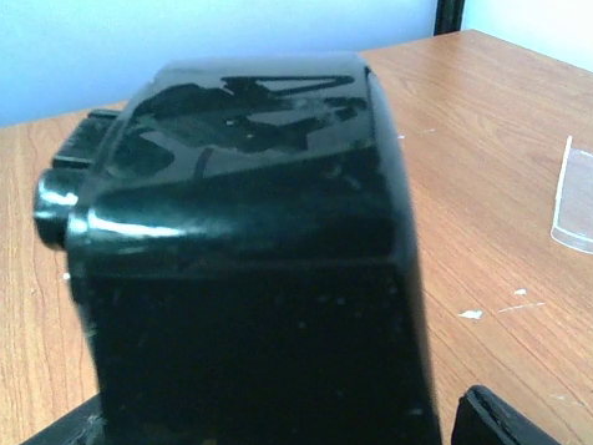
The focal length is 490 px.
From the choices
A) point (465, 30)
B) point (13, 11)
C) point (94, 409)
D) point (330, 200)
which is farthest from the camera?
point (465, 30)

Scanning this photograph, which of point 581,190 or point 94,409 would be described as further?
point 581,190

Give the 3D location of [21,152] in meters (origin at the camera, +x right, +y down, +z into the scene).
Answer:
(-0.259, -0.066, 0.459)

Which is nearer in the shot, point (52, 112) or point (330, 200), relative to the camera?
point (330, 200)

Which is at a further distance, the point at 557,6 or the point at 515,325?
the point at 557,6

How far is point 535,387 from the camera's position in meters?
0.242

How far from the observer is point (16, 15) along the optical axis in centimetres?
52.2

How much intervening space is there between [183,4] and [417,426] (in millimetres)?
620

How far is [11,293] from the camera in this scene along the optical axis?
12.10 inches

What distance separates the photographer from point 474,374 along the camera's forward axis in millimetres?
249

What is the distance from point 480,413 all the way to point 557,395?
19.6 cm

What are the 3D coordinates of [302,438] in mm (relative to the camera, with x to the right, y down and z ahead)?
(1, 28, 62)

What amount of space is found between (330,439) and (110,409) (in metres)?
0.028

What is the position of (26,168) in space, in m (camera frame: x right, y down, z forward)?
(-0.240, -0.048, 0.433)

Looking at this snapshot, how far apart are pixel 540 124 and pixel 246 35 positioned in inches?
14.89

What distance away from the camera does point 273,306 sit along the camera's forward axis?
0.055 metres

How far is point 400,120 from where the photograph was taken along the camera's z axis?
484 mm

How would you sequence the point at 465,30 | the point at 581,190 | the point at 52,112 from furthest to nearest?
the point at 465,30 → the point at 52,112 → the point at 581,190

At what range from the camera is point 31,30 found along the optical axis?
53.5 cm

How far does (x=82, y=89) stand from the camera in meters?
0.588

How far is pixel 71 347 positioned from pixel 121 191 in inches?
10.00

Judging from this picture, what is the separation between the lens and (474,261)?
31.7cm

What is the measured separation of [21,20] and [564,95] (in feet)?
1.926
